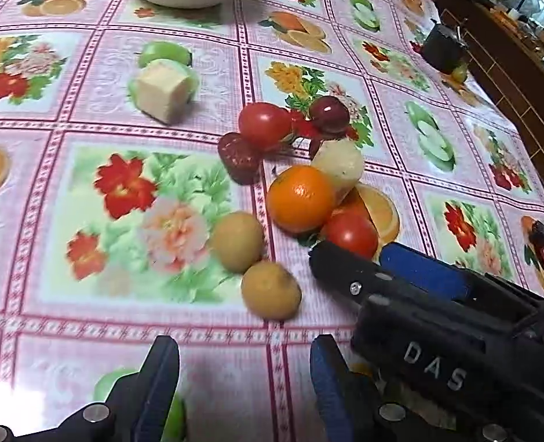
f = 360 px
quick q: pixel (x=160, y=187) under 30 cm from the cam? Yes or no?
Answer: yes
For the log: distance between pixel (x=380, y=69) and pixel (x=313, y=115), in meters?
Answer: 0.165 m
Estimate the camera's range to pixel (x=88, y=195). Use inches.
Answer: 6.6 in
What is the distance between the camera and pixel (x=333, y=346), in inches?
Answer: 4.3 in
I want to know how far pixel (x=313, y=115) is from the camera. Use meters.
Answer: 0.251 m
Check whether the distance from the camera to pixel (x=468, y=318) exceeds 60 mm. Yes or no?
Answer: yes
